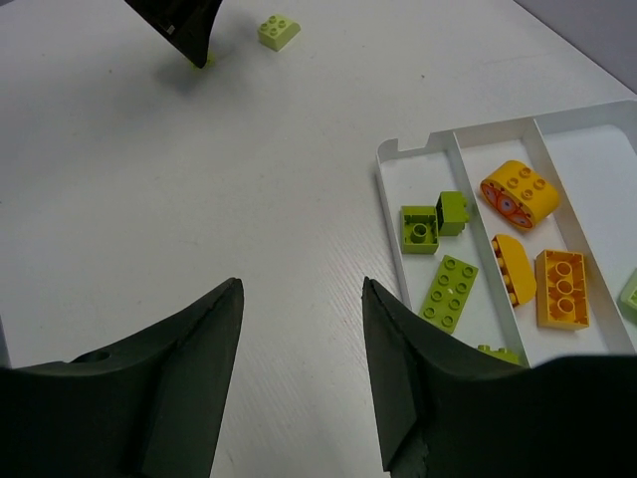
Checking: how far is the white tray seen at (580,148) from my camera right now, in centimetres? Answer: 40
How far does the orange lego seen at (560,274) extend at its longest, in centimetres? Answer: 7
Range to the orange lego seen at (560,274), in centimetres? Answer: 33
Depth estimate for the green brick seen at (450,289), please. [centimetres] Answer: 33
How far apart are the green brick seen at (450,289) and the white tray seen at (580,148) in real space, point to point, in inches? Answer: 9
